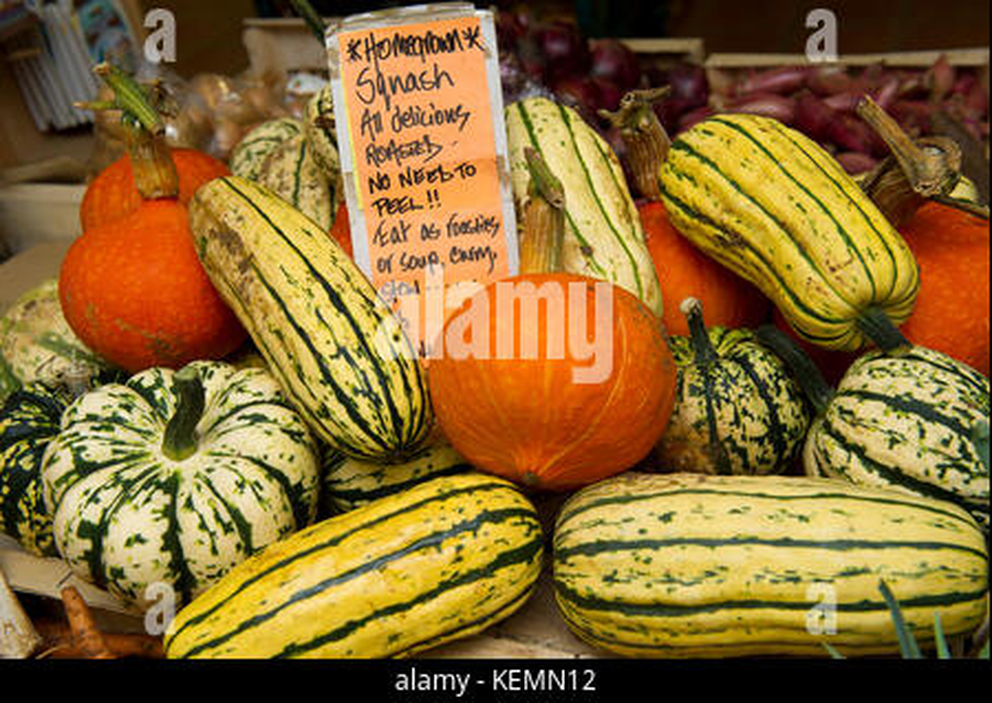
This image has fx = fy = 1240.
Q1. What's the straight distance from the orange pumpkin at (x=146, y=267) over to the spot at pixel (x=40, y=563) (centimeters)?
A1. 16.9cm

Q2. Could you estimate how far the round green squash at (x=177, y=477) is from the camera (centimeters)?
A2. 60.4cm

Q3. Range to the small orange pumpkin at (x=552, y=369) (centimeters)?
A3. 57.1cm

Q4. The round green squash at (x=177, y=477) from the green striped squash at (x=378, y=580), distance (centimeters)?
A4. 11.8cm

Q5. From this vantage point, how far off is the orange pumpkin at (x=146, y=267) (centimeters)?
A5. 68.7cm

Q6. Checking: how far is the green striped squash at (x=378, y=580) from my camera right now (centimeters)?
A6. 56.1cm

